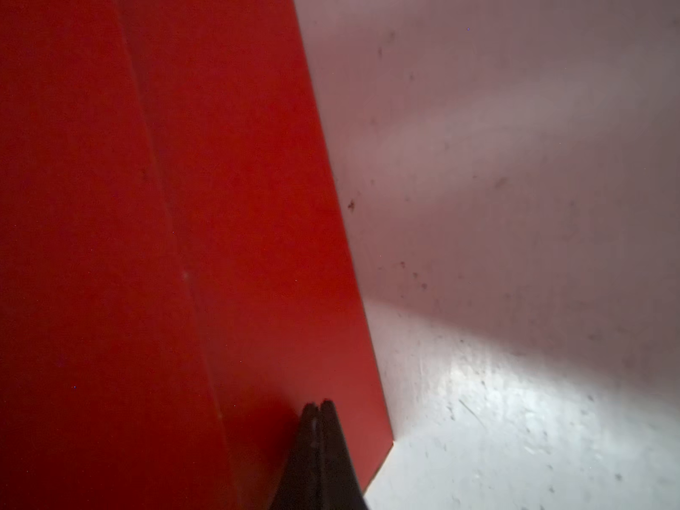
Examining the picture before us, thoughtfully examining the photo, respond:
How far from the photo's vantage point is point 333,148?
5.04 inches

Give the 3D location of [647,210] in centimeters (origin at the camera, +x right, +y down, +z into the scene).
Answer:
(7.7, -1.1, 7.7)

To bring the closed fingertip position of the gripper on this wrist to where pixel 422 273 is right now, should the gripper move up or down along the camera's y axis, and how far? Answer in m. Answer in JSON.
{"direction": "up", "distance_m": 0.044}

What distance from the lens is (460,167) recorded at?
100 mm

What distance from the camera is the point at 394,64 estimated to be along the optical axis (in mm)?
106

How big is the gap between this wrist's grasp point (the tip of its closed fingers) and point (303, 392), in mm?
10

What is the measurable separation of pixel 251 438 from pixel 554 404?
95 mm

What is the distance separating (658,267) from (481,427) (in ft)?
0.237

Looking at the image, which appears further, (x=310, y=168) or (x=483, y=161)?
(x=310, y=168)

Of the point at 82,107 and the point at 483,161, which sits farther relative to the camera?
the point at 483,161

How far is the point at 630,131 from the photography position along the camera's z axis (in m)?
0.076

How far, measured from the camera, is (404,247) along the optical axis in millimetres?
117

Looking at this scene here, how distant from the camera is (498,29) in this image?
0.087 m

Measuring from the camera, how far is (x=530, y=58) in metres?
0.084

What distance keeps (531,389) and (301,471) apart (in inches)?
3.15

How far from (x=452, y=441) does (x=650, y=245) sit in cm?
9.0

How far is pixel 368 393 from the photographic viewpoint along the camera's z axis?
0.414 ft

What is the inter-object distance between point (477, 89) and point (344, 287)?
81 millimetres

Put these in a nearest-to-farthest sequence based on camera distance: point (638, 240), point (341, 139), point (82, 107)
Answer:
point (82, 107) < point (638, 240) < point (341, 139)

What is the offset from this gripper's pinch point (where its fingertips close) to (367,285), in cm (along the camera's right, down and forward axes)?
(1.7, -3.8, 3.5)

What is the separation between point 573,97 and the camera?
0.265 ft

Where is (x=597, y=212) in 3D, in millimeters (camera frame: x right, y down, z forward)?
(70, -11, 82)

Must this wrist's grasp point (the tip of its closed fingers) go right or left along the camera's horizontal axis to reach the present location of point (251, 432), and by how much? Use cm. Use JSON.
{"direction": "left", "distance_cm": 2.0}

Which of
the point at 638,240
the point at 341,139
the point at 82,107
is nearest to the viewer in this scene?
the point at 82,107

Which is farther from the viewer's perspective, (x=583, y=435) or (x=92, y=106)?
(x=583, y=435)

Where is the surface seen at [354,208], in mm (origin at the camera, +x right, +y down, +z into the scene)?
(6, -19, 128)
